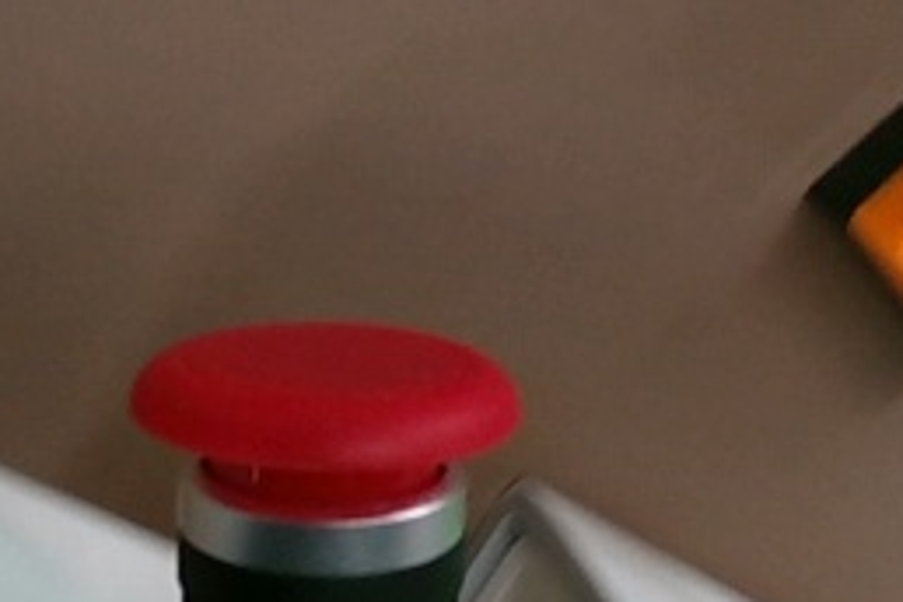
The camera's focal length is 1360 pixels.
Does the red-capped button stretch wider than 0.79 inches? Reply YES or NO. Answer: YES
